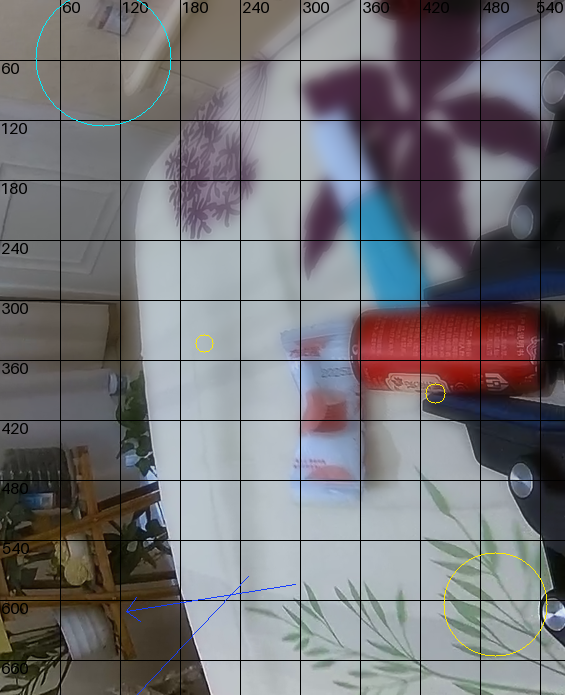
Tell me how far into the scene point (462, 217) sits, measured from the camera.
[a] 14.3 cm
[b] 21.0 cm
[a] 14.3 cm
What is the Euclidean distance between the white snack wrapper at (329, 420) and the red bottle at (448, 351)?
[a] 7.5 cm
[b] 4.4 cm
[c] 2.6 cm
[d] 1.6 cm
[a] 7.5 cm
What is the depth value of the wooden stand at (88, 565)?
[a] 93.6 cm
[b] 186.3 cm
[a] 93.6 cm
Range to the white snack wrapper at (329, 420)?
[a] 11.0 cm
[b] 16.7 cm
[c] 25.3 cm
[b] 16.7 cm
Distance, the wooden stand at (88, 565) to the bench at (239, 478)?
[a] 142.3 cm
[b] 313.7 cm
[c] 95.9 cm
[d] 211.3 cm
[c] 95.9 cm
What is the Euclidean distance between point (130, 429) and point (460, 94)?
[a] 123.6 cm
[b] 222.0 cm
[a] 123.6 cm
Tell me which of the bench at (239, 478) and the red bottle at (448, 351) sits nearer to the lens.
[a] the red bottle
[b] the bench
[a] the red bottle
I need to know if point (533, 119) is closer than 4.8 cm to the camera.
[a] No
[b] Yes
[a] No
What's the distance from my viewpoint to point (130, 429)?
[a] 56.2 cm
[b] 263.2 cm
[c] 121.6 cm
[c] 121.6 cm
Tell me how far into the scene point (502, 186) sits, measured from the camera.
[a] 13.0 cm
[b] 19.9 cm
[a] 13.0 cm
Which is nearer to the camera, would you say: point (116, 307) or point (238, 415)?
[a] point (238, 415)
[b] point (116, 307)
[a] point (238, 415)
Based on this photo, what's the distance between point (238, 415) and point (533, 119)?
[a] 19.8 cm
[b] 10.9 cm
[a] 19.8 cm
